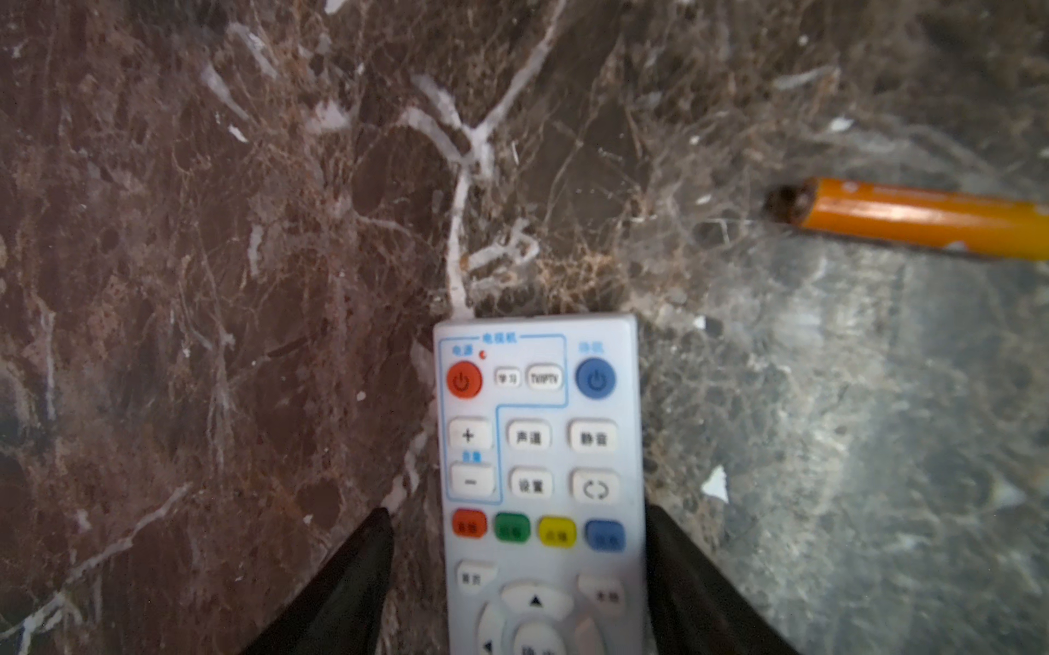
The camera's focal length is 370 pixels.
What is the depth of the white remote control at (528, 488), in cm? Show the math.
Physical size ≈ 4.6 cm
Edge pixels: (443, 492), (642, 483)
Size in pixels = √((642 − 443)² + (492 − 483)²) = 199 px
Distance from the camera = focal length × physical size ÷ size in pixels = 370 × 4.6 ÷ 199 = 8.6 cm
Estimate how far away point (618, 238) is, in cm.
9.4
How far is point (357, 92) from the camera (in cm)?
10.9
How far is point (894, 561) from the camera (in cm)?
8.5
